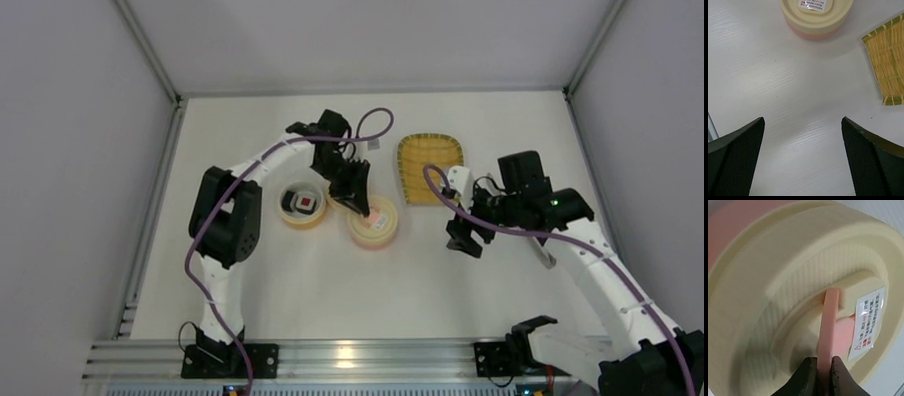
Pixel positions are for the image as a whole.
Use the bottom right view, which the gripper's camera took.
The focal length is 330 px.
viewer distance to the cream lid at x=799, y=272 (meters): 0.124
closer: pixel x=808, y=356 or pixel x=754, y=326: pixel x=754, y=326
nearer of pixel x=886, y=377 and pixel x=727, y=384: pixel x=727, y=384
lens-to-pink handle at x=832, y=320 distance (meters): 0.134
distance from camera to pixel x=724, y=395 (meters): 0.128
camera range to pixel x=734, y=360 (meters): 0.120
